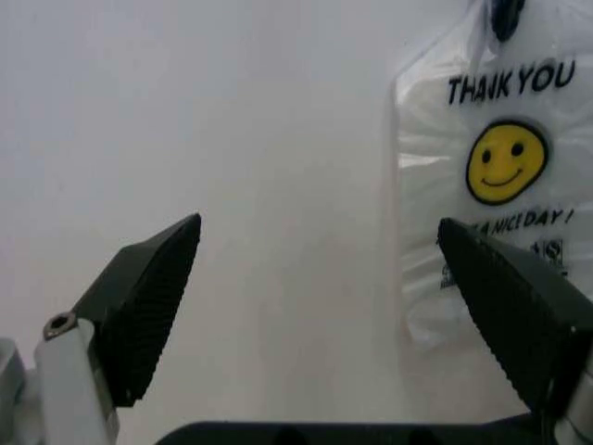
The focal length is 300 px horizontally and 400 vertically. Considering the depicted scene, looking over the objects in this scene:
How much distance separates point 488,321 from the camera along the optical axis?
0.095 m

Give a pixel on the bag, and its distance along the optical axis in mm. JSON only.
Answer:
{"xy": [486, 185], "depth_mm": 419}

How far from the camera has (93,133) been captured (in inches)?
15.39

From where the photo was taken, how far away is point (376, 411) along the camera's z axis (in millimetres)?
510

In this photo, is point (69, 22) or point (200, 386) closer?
point (69, 22)

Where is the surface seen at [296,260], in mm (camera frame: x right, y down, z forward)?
(3, 39, 447)

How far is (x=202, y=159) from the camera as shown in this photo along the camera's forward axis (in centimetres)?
40.9

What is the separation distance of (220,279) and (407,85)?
0.328m

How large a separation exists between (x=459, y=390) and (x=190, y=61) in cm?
57.4

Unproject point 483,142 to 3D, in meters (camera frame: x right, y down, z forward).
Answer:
(0.257, -0.085, 0.408)

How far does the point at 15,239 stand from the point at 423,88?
57.4 centimetres

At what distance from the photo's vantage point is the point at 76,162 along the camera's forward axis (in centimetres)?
39.6

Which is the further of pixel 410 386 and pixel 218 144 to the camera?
pixel 410 386

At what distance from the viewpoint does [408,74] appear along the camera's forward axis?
39.6cm

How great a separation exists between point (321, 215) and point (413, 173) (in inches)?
5.24

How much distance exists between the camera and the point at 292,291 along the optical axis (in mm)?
456

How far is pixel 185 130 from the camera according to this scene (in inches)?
15.74
